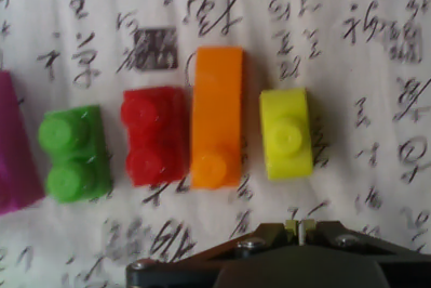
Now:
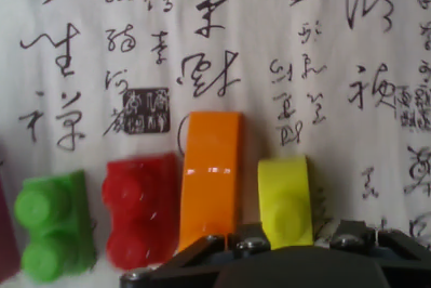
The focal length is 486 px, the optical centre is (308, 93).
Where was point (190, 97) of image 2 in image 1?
[196, 36]
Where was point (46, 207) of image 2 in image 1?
[68, 132]
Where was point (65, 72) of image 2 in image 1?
[79, 14]
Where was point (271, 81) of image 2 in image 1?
[271, 20]
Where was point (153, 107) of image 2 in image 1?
[162, 46]
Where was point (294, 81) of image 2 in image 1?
[291, 19]
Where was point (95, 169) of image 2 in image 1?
[110, 103]
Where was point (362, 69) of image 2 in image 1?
[354, 7]
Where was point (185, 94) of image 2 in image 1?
[191, 33]
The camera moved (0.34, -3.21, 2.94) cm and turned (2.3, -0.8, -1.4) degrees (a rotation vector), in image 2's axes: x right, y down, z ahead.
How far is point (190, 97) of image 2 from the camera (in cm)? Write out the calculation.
In image 1: (196, 36)
Lens distortion: small
Corrected for the turn = (196, 36) rotated by (-2.3, 0.8, 1.4) degrees = (205, 53)
Shift in y = 53 - 97 = -44 px
Pixels from centre = 53 - 93 = -40 px
Depth = (focal length · move down - pixels from centre · move ahead) / shift = (486 · (-3.21) - (-40) · 2.94) / (-44) = (-1560.06 - (-117.6)) / (-44) = -1442.46 / (-44) = 32.8 cm
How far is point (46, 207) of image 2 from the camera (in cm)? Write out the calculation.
In image 1: (68, 132)
Lens distortion: small
Corrected for the turn = (68, 132) rotated by (-2.3, 0.8, 1.4) degrees = (74, 146)
Shift in y = 146 - 207 = -61 px
Pixels from centre = 146 - 93 = 53 px
Depth = (focal length · move down - pixels from centre · move ahead) / shift = (486 · (-3.21) - 53 · 2.94) / (-61) = (-1560.06 - 155.82) / (-61) = -1715.88 / (-61) = 28.1 cm
